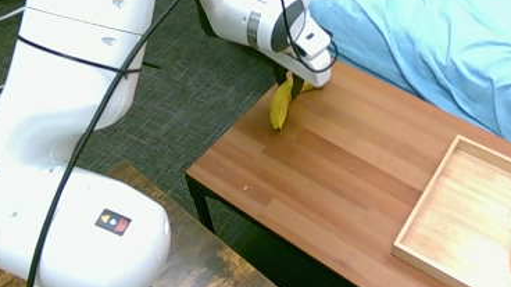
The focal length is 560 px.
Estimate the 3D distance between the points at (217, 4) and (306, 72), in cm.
27.3
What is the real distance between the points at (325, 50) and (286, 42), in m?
0.156
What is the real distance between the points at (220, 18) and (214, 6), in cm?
4.1
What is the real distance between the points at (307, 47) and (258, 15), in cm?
14.8
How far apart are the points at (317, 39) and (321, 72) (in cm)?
6.9
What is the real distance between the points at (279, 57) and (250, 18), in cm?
21.9
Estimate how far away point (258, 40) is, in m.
0.971
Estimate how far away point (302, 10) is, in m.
0.979
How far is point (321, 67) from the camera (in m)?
1.100
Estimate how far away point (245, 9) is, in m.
0.963
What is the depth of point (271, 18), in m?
0.951
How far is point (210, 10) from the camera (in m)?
0.940
